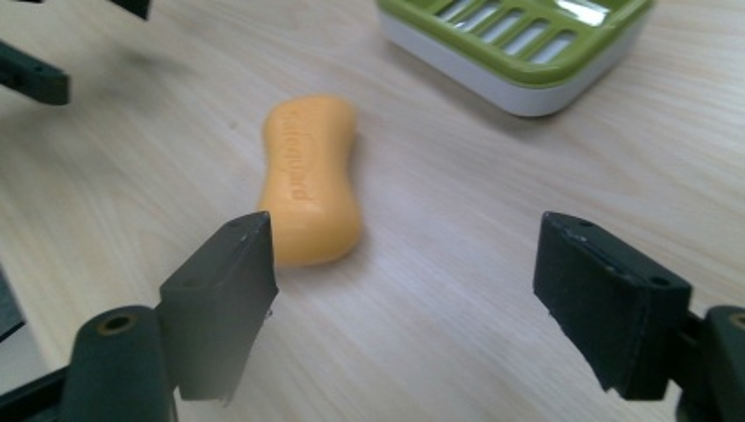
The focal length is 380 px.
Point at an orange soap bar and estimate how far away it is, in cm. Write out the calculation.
Position in the image: (308, 201)
Edges: (266, 183), (348, 177)
Size in pixels = sqrt((348 - 266)^2 + (183 - 177)^2) = 82 px
Actual size: about 3.7 cm
Distance from the camera = focal length * actual size / size in pixels = 380 * 3.7 / 82 = 17.1 cm
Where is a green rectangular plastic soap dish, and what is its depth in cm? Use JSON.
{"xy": [526, 50], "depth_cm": 21.1}
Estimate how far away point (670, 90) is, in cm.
19.0
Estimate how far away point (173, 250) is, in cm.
20.2
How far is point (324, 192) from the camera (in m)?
0.16
